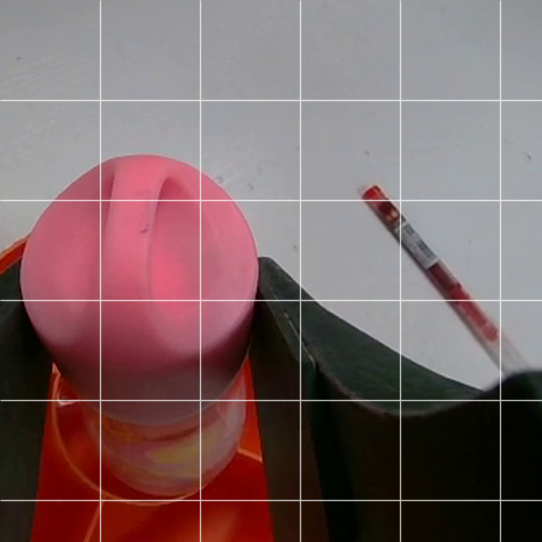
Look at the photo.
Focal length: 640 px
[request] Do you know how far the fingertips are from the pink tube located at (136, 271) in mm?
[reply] 38 mm in a straight line.
